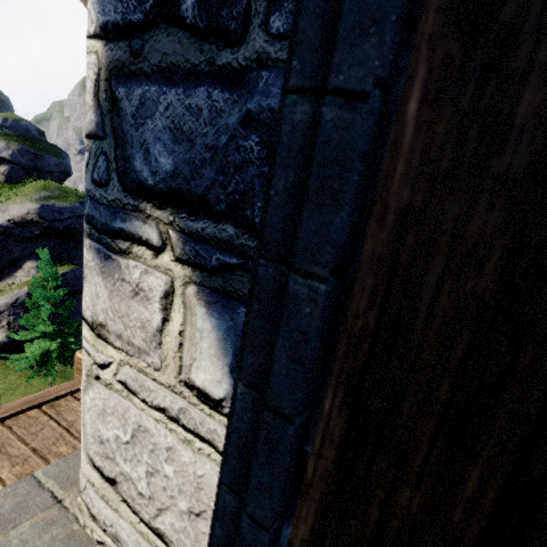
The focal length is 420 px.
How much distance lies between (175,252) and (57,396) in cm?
218

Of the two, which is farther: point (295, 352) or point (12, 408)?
point (12, 408)

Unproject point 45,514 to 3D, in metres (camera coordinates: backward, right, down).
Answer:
(-1.89, -1.07, 1.13)

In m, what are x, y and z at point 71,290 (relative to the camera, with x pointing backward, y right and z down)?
(-32.29, -15.40, 1.39)

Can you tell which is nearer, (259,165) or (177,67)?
(259,165)

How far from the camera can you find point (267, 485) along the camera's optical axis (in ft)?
1.80

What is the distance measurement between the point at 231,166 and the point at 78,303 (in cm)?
3728

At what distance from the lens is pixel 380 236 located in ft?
1.01

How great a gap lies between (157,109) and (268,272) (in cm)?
87

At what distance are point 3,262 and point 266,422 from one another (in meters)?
37.3

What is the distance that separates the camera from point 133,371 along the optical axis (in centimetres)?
144

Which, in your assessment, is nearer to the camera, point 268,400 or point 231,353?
point 268,400

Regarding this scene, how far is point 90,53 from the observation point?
1.35m

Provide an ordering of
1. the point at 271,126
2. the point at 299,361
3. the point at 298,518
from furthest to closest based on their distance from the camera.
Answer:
the point at 271,126 > the point at 299,361 > the point at 298,518

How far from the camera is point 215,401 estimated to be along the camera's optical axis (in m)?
1.24

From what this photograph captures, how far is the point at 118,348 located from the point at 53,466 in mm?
1221

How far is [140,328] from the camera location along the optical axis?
138 cm

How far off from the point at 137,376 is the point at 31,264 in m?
35.1

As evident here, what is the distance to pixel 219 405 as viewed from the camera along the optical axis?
4.03 ft

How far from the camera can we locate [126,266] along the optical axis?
137cm

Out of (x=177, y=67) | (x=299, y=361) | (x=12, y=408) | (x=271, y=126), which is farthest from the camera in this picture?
(x=12, y=408)

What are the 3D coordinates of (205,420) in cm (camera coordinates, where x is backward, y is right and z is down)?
(-127, -21, 46)

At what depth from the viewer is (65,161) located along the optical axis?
42.3 metres
